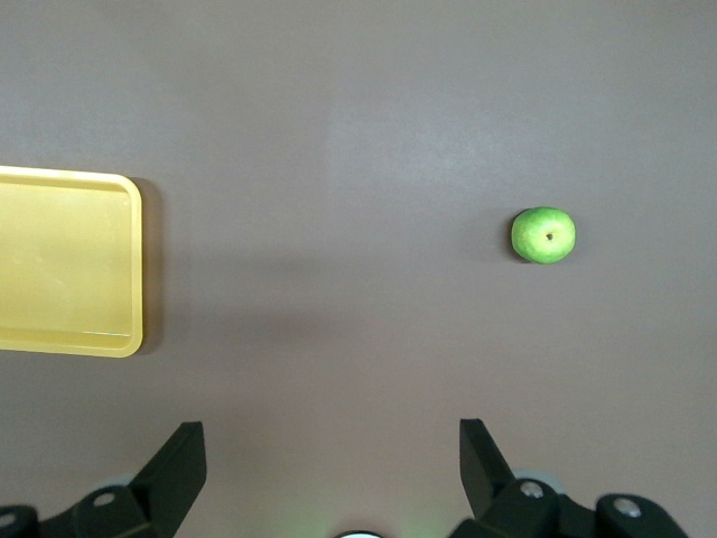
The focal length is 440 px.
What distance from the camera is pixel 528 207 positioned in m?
0.618

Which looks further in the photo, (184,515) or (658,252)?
(658,252)

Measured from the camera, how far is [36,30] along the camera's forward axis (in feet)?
1.921

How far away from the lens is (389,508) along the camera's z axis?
699 millimetres

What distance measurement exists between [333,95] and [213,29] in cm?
18.4

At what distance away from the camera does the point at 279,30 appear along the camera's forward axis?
582 mm

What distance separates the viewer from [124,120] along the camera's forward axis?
1.979 ft

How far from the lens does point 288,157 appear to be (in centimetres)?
60.9

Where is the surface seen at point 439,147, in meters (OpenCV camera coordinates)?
(0.110, -0.172, 0.605)

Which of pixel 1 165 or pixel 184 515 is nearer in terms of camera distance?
pixel 184 515

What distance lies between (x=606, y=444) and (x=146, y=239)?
0.770 metres

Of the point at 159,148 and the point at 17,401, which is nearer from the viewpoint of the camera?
the point at 159,148

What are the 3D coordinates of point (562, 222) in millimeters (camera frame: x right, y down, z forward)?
(262, -63, 560)

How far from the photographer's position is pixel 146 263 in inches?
25.04

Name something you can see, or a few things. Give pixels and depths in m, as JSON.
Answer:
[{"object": "apple", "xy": [543, 234], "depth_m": 0.560}]

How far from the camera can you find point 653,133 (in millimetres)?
598

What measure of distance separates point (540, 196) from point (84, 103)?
655mm

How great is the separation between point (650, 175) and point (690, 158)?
0.191ft
